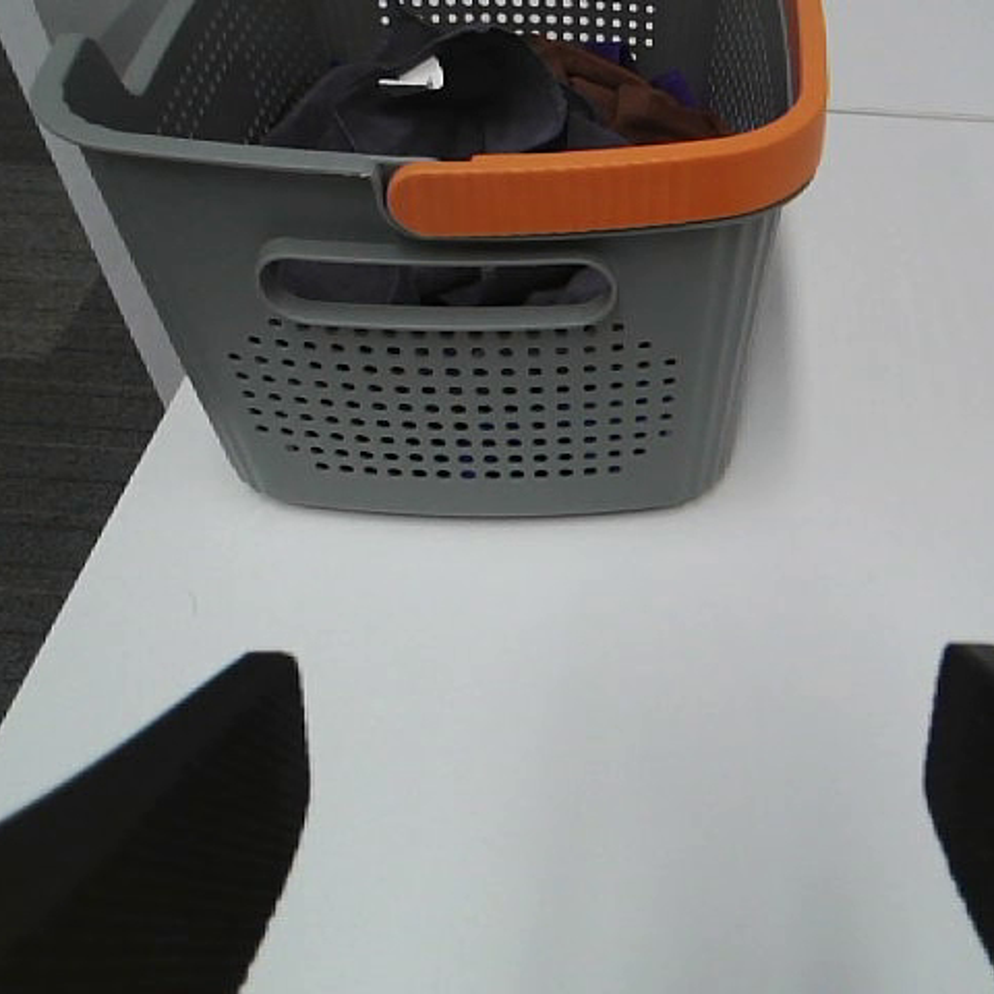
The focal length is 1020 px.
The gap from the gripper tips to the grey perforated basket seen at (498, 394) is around 0.277 metres.
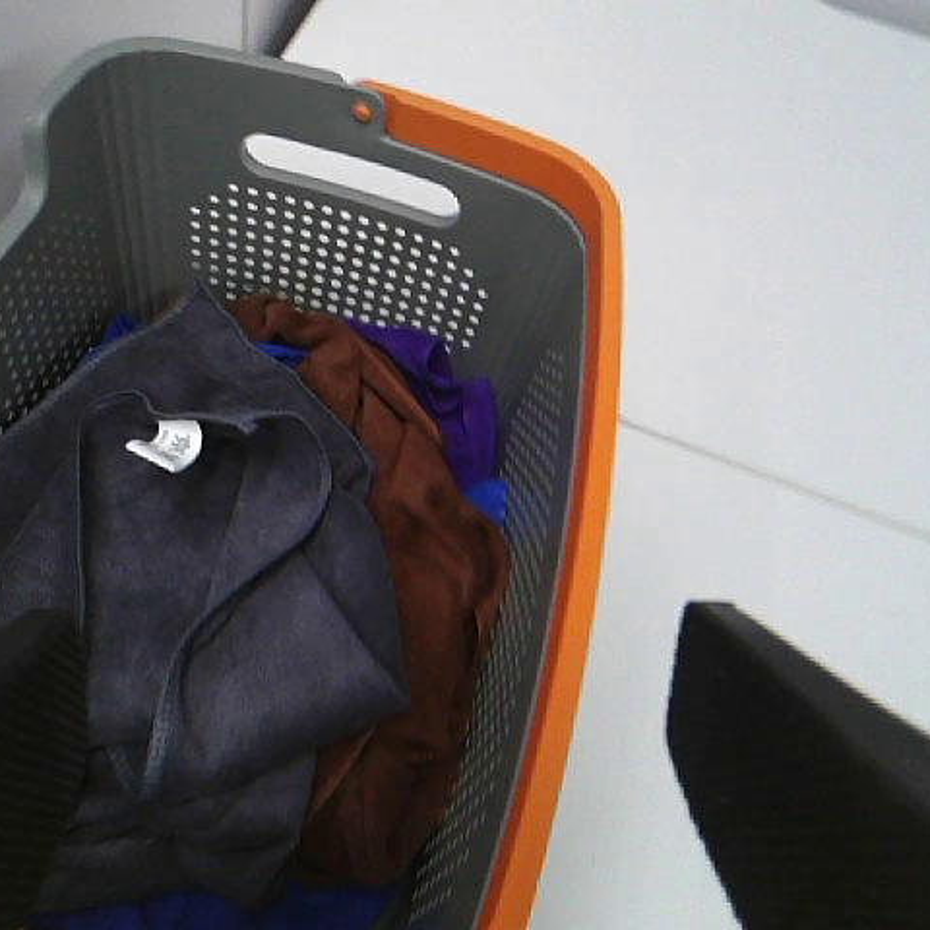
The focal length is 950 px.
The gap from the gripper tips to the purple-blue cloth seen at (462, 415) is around 0.441 metres.
